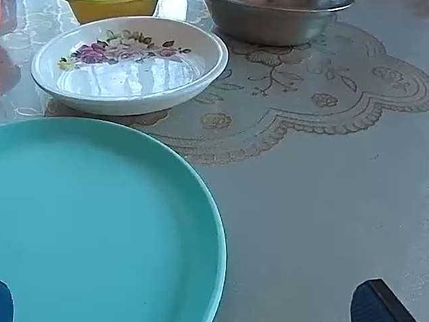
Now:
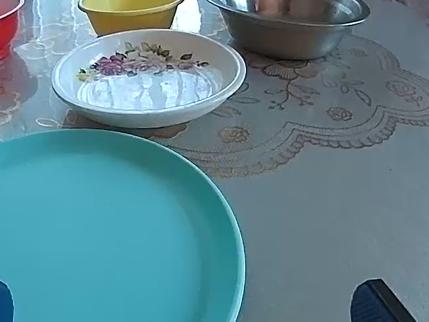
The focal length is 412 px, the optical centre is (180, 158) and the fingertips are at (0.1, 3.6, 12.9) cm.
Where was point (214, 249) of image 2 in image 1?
[195, 239]
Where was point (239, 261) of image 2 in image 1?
[220, 250]
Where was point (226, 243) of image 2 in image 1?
[208, 232]
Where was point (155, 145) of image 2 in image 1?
[136, 133]
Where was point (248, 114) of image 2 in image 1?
[230, 100]
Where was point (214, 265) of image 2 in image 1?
[194, 255]
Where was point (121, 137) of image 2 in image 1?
[102, 125]
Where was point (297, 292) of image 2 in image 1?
[281, 282]
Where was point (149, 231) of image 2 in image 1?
[129, 220]
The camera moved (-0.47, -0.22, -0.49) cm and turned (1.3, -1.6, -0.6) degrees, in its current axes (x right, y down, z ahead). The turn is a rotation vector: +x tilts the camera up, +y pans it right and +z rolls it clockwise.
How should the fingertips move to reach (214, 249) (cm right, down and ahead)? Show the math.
Same point in image 1: (195, 239)
Lens distortion: small
Without the rotation = (195, 239) rotated by (-1.3, 1.6, 0.6) degrees = (206, 249)
Parallax in x = 206 - 214 = -8 px, too small to triangulate
Estimated depth ≈ 20.2 cm
Right of the camera = (x - centre x) × depth / focal length = (214 - 180) × 20.2 / 412 = 1.7 cm
Down from the camera = (y - centre y) × depth / focal length = (249 - 158) × 20.2 / 412 = 4.5 cm
Offset = (right, down, depth) - fingertips = (1.7, 4.5, 20.2) - (0.1, 3.6, 12.9) = (1.6, 0.9, 7.3) cm
Between the fingers? no
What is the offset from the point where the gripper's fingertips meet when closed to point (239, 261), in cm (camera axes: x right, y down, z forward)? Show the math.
Same point in image 1: (220, 250)
Lens distortion: small
Without the rotation = (220, 250) rotated by (-1.3, 1.6, 0.6) degrees = (231, 261)
Parallax in x = 231 - 239 = -8 px, too small to triangulate
Estimated depth ≈ 18.8 cm
Right of the camera = (x - centre x) × depth / focal length = (239 - 180) × 18.8 / 412 = 2.7 cm
Down from the camera = (y - centre y) × depth / focal length = (261 - 158) × 18.8 / 412 = 4.7 cm
Offset = (right, down, depth) - fingertips = (2.7, 4.7, 18.8) - (0.1, 3.6, 12.9) = (2.6, 1.1, 5.9) cm
Between the fingers? no
